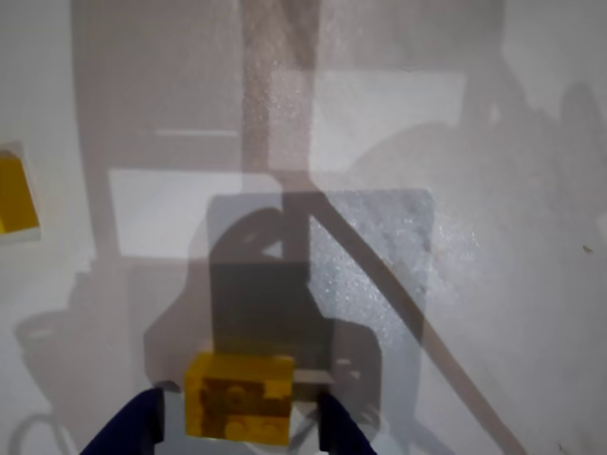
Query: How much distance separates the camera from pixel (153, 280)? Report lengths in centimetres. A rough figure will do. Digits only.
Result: 9
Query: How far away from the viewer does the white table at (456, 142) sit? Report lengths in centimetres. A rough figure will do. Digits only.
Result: 7
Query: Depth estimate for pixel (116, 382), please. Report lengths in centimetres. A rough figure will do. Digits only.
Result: 9
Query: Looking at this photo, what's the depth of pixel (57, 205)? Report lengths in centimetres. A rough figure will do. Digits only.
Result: 8
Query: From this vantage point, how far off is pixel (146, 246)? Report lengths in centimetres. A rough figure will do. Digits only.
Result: 8
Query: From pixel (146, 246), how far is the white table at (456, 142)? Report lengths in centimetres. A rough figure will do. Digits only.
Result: 8
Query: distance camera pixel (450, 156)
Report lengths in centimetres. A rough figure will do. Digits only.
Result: 7
